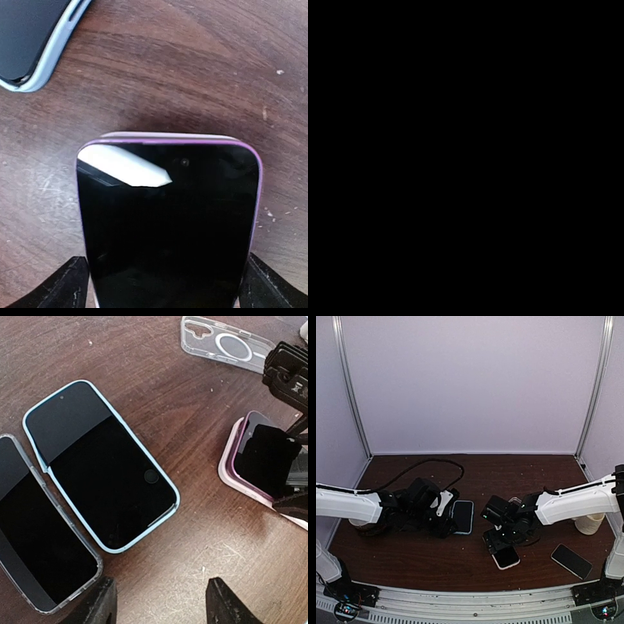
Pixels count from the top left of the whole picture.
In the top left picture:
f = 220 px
Operator: From the gripper's perspective, how far above or below its aim is the black phone at x=167, y=225 (centimetres)?
Robot: 2.7 cm up.
Operator: Find the left/right offset of the black phone at x=167, y=225 relative to the tips of the gripper. Measure in centimetres.
Robot: Looks like 0.2 cm to the right.
